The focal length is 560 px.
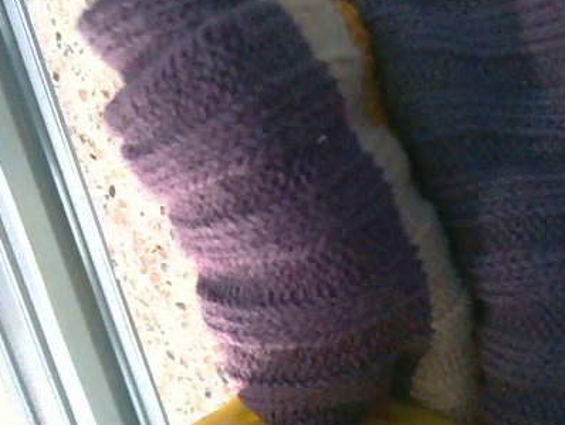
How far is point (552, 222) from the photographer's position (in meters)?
0.063

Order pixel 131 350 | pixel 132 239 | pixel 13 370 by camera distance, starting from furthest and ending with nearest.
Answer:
pixel 13 370 > pixel 131 350 > pixel 132 239

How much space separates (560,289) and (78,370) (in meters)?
0.169

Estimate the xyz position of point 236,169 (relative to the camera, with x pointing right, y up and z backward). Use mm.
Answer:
(-4, 4, -56)

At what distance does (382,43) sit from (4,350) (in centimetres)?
20.7

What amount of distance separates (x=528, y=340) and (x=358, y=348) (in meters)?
0.021

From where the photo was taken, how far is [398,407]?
0.079m

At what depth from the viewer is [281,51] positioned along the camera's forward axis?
0.054 m

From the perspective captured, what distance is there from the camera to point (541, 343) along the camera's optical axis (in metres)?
0.064

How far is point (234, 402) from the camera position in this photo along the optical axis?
82 millimetres

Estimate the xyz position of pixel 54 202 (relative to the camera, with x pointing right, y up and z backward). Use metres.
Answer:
(-0.075, 0.003, -0.188)

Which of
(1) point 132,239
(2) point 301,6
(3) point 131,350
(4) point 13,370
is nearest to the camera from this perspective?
(2) point 301,6

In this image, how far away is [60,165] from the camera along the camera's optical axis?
18.3 cm

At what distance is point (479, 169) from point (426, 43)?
0.016 meters

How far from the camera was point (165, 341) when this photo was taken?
5.93 inches

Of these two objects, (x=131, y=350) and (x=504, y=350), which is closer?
(x=504, y=350)

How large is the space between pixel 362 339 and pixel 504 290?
0.061ft

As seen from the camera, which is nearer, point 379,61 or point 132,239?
point 379,61

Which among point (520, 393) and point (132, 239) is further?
point (132, 239)

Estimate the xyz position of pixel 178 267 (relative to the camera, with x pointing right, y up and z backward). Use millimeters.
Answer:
(-25, -13, -138)

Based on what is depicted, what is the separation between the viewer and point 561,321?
0.063 meters

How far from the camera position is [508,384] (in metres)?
0.067

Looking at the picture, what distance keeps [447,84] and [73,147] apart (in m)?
0.114
